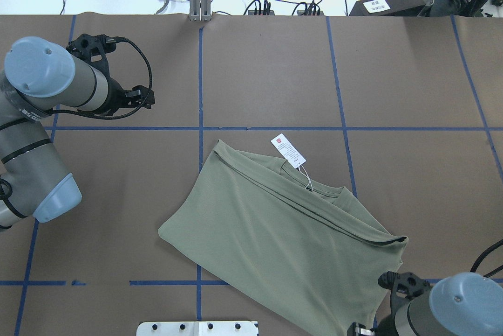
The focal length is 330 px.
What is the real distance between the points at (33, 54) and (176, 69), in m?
0.588
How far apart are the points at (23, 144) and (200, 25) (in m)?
0.729
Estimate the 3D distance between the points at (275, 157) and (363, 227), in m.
0.273
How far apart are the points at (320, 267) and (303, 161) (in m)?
0.270
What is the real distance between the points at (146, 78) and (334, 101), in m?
0.548
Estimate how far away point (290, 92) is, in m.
0.942
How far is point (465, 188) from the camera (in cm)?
85.1
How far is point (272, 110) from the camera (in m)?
0.924
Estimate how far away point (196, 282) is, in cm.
76.0
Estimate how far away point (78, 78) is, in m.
0.467
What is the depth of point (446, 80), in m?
0.969
